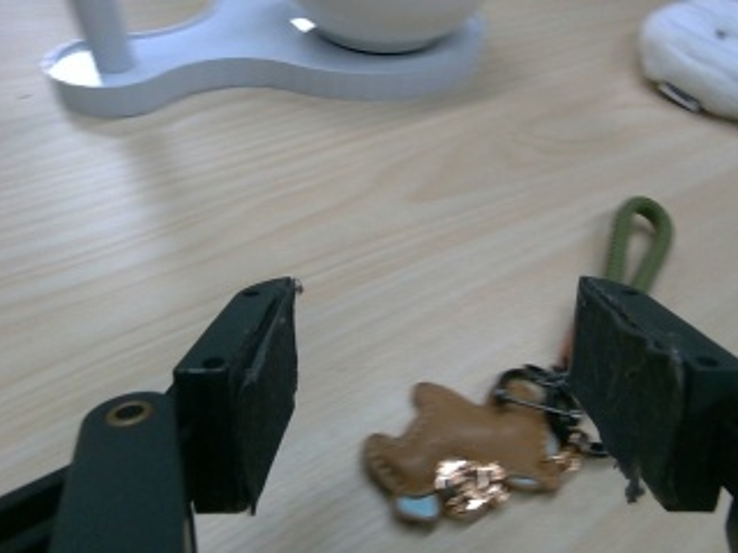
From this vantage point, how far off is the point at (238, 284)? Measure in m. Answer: 0.175
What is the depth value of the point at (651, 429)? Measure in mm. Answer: 73
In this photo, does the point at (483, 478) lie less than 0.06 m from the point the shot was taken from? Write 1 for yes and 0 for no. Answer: 0
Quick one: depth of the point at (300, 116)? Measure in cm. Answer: 25.2
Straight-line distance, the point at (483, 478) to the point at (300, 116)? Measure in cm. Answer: 19.2
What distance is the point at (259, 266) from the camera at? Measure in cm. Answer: 18.1
